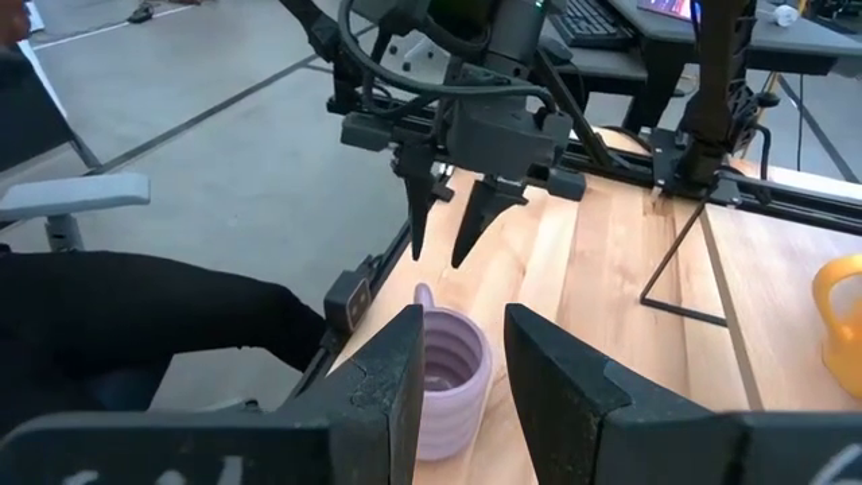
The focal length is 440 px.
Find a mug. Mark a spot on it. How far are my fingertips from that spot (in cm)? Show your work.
Where the fingertips would meet: at (470, 319), depth: about 10.9 cm
Mug: at (455, 342), depth: about 35.3 cm
Ahead = object depth - fingertip depth = 35.3 - 10.9 = 24.4 cm
Right of the fingertips: about 1.2 cm
Down from the fingertips: about 6.0 cm
Distance = sqrt(ahead^2 + right^2 + down^2) = sqrt(24.4^2 + 1.2^2 + 6.0^2) = 25.2 cm
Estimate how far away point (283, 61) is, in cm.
332.9
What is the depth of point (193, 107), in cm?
268.9
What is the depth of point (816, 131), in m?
2.968
